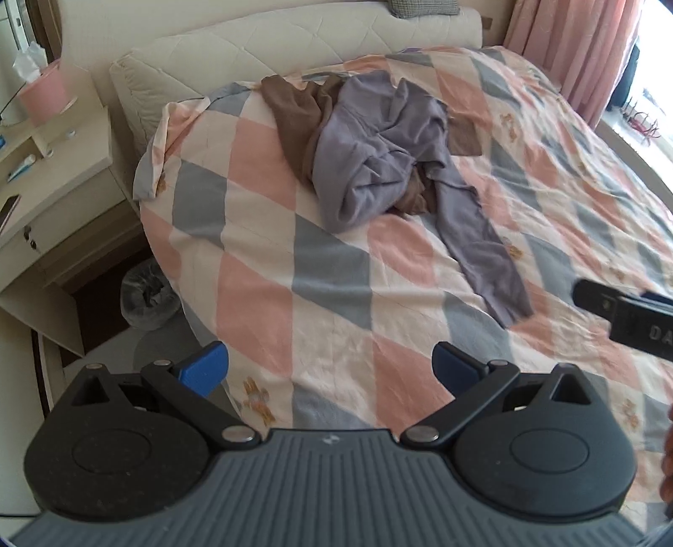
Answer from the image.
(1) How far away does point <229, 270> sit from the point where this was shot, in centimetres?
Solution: 47.0 centimetres
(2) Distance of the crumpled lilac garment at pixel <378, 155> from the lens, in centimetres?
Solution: 48.0 centimetres
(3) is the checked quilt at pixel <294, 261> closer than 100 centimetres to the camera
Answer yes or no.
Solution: Yes
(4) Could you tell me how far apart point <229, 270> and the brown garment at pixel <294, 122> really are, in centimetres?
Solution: 27.8 centimetres
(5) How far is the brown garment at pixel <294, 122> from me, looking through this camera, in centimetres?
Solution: 50.5 centimetres
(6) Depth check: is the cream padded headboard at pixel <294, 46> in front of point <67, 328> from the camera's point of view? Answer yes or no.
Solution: Yes
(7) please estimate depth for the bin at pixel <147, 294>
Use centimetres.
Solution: 91.9 centimetres
